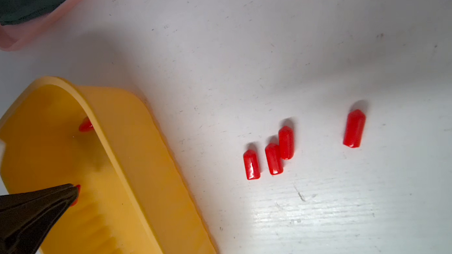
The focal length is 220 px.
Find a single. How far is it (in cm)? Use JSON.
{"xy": [354, 129], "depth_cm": 15.2}
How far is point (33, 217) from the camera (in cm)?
16.6
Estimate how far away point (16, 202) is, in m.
0.16
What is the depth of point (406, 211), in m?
0.16
